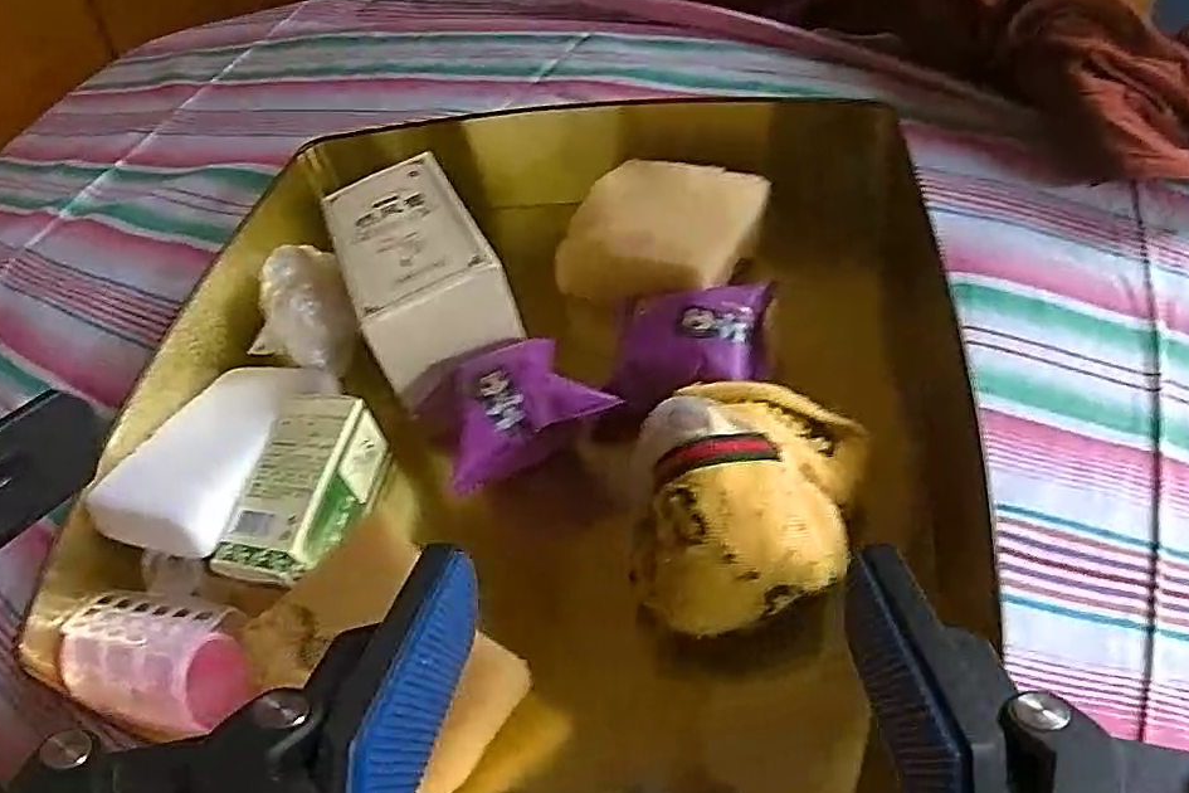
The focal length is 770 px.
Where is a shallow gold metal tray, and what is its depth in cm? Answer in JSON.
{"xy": [954, 354], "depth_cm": 21.2}
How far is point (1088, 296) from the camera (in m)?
0.290
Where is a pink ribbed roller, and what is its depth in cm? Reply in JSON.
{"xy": [149, 656], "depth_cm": 17.8}
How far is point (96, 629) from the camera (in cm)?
18.5
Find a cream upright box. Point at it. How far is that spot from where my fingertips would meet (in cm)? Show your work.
Where the fingertips would meet: at (665, 563), depth ≈ 12.9 cm
Cream upright box: at (419, 266), depth ≈ 25.9 cm
Ahead = object depth - fingertip depth = 25.9 - 12.9 = 13.0 cm
Right of the fingertips ≈ -8.4 cm
Down from the fingertips ≈ -6.6 cm
Distance = √(ahead² + right² + down²) = √(13.0² + (-8.4)² + (-6.6)²) = 16.8 cm
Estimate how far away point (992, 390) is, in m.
0.261
